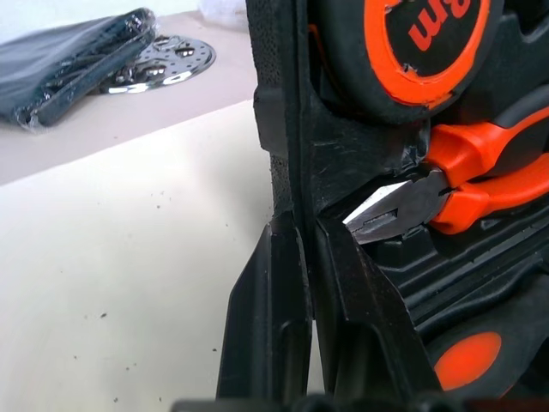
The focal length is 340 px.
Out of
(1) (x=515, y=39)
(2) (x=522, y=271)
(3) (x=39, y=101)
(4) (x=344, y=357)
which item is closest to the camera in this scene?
(4) (x=344, y=357)

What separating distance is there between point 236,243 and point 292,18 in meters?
0.124

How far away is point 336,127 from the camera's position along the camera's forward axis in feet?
0.315

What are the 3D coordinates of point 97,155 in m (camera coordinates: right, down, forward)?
(-0.131, -0.038, 0.250)

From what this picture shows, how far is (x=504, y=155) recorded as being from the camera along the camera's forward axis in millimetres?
127

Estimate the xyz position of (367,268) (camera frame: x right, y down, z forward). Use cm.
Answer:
(2.0, 1.3, 7.1)

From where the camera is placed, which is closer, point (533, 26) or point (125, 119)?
point (533, 26)

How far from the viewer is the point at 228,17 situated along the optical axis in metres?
0.501

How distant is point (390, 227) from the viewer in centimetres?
12.0

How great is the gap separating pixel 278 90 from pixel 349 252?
0.040 m

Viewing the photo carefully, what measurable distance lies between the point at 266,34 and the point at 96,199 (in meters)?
0.179

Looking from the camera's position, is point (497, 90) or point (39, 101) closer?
point (497, 90)

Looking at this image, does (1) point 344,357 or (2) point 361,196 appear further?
(2) point 361,196

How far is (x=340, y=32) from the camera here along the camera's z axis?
0.072m

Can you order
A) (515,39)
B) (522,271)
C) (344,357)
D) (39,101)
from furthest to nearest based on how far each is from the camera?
(39,101), (522,271), (515,39), (344,357)

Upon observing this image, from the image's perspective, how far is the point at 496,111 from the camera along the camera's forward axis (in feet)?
0.390

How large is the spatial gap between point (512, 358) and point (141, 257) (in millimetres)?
165

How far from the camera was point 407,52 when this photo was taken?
0.083m

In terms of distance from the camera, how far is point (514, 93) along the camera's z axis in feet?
0.380

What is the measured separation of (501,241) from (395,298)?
104 mm

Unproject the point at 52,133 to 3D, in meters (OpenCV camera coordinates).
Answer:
(-0.184, -0.062, 0.280)

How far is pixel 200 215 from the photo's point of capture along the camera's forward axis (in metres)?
0.193

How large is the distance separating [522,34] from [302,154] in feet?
0.286
